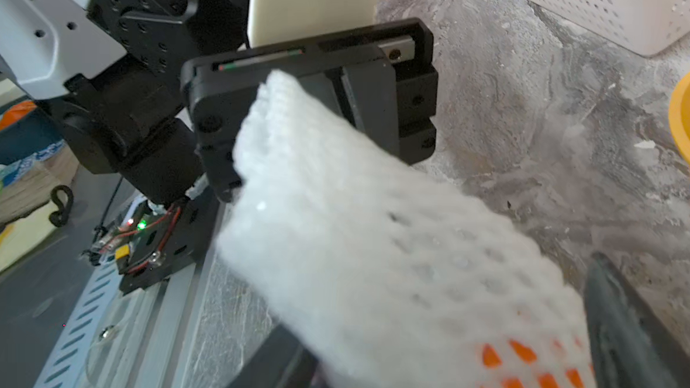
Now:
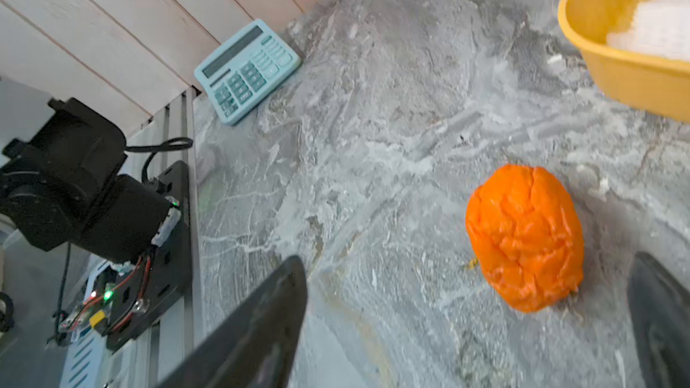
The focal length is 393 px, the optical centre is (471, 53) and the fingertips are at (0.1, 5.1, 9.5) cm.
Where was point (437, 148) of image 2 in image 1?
[478, 205]
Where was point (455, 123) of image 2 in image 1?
[505, 181]
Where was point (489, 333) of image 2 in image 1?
out of view
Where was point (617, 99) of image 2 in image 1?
out of view
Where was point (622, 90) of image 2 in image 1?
out of view
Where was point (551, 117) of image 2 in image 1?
[625, 223]
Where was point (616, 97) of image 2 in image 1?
out of view
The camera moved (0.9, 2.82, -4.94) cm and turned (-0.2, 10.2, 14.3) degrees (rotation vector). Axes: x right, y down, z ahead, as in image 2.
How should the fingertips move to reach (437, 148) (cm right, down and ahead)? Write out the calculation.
Match in image 1: (478, 205)
Lens distortion: small
With the camera's turn undone = (478, 205) rotated by (0.2, -10.2, -14.3) degrees = (446, 206)
Disparity in y = 206 - 148 = 58 px
Pixels from centre = 206 - 53 = 153 px
Depth = (focal length · move down - pixels from centre · move ahead) / disparity = (393 · 2.82 - 153 · (-4.94)) / 58 = (1108.26 - (-755.82)) / 58 = 1864.08 / 58 = 32.1 cm
Right of the camera ≈ -2.8 cm
Down from the camera ≈ 7.2 cm
Offset = (right, down, depth) - fingertips = (-2.8, 7.2, 32.1) - (0.1, 5.1, 9.5) = (-2.9, 2.1, 22.6) cm
Between the fingers? no
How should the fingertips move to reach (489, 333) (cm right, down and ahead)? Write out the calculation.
Match in image 1: out of view, so can't triangulate
Depth ≈ 21.6 cm
Right of the camera ≈ 1.0 cm
Down from the camera ≈ 14.4 cm
Offset = (right, down, depth) - fingertips = (1.0, 14.4, 21.6) - (0.1, 5.1, 9.5) = (0.9, 9.3, 12.1) cm
Between the fingers? no
